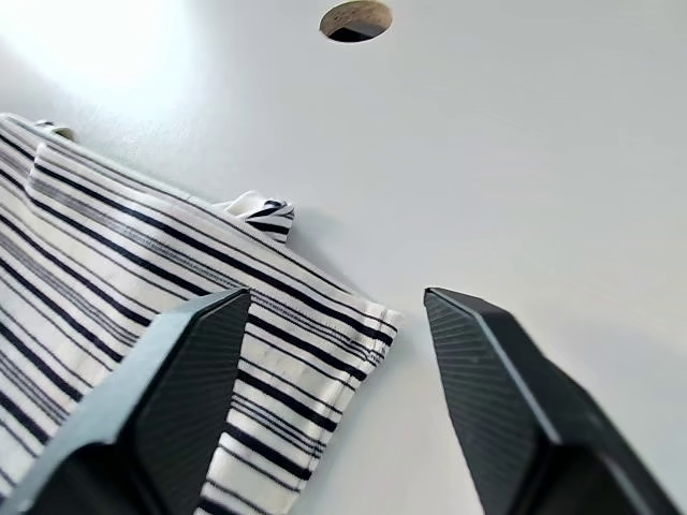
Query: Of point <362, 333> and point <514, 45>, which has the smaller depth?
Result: Point <362, 333> is closer.
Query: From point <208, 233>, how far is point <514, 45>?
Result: Straight line: 21.7 cm.
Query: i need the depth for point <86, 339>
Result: Estimated at 14.7 cm.
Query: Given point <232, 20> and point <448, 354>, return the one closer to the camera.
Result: The closer one is point <448, 354>.
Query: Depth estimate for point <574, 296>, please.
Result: Roughly 13.4 cm from the viewpoint.
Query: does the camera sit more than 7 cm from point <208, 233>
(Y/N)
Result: Y
